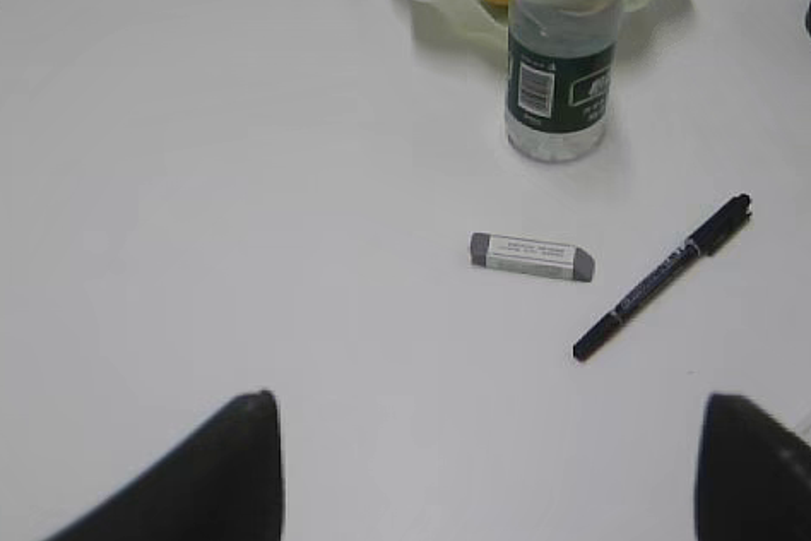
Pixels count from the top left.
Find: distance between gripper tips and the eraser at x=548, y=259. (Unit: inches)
approx 12.5in

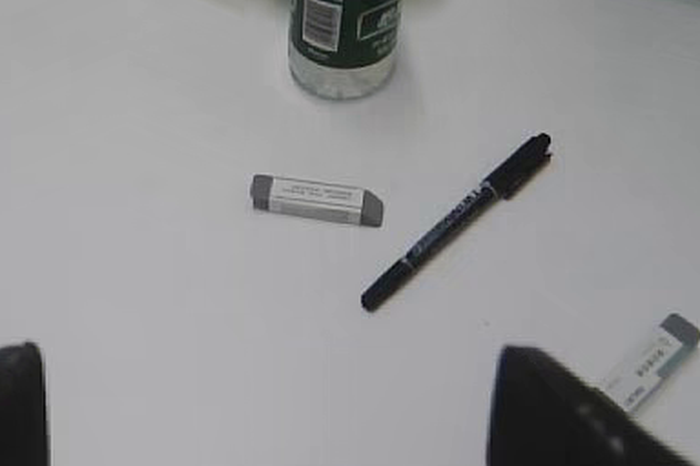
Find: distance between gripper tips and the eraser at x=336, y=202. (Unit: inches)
approx 12.4in

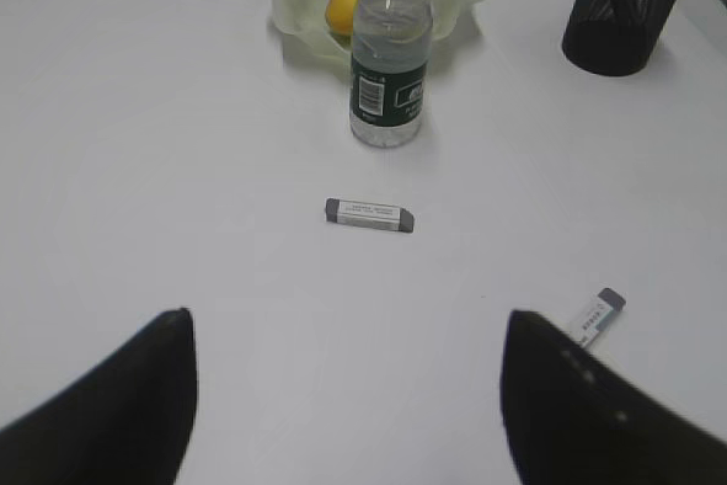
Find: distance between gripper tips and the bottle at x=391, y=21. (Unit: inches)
approx 13.0in

